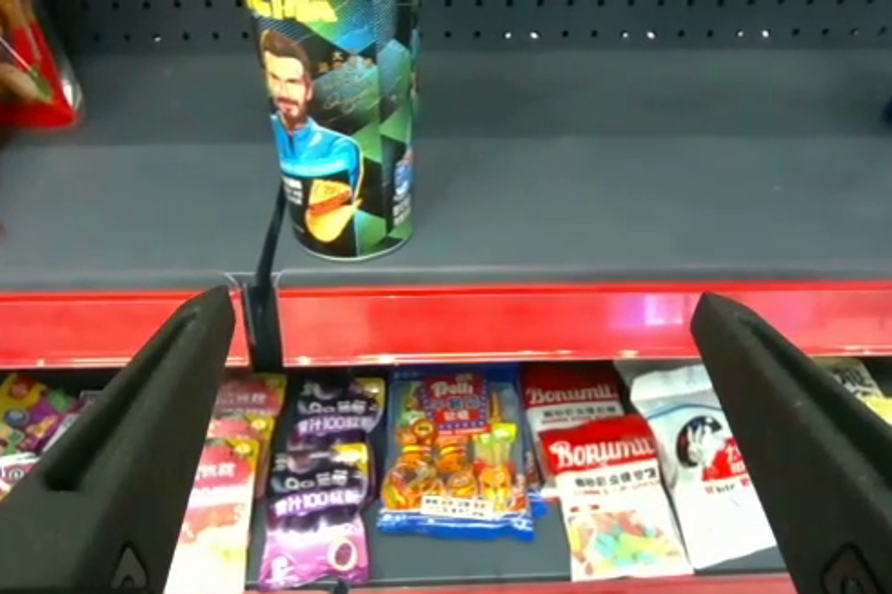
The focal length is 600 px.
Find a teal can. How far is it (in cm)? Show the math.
Location: (340, 118)
Edge pixels: (273, 129), (413, 129)
Span in the image = 413 - 273 = 140 px
True span ≈ 6.4 cm
Depth = focal length · true span / span in the image = 600 · 6.4 / 140 = 27.4 cm
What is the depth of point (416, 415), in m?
0.699
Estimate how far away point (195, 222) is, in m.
0.338
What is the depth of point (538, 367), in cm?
78.4
